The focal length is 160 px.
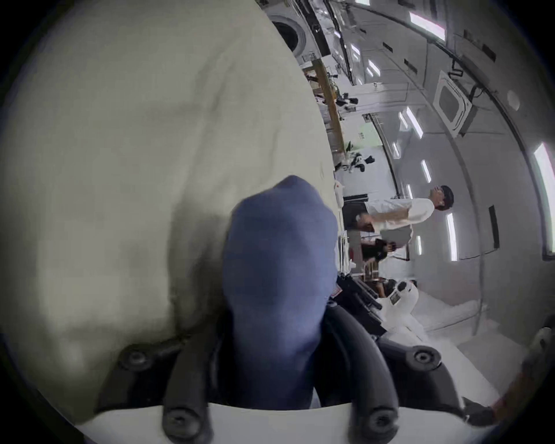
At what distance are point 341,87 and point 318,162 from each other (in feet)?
23.917

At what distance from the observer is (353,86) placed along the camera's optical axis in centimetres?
463.4

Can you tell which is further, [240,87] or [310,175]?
[310,175]

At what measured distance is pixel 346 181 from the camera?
4526 millimetres

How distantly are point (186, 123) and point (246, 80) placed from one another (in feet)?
0.324

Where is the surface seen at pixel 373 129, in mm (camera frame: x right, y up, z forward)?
(3180, 3103, 4301)

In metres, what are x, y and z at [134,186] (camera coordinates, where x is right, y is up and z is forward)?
(-0.051, 0.013, 0.044)

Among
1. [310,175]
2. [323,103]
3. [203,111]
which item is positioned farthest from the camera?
[323,103]

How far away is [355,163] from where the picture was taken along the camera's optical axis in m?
3.682

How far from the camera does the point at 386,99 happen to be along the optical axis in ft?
14.422

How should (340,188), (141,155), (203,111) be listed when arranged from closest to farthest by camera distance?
(141,155)
(203,111)
(340,188)

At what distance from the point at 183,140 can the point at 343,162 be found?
455.4 centimetres

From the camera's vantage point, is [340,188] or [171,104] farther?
[340,188]

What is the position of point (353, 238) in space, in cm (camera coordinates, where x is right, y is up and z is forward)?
(174.2, -37.1, 351.9)

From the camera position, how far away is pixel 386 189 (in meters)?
4.521

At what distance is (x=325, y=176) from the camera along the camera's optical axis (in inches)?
18.34

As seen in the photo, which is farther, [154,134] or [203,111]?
[203,111]

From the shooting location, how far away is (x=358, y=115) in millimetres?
5419

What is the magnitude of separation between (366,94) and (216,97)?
741.7 centimetres

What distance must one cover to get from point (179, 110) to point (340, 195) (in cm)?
76.3

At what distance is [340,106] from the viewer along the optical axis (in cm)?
338.6

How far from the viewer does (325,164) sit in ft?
1.681

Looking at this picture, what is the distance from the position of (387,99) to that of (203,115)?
7.853 meters
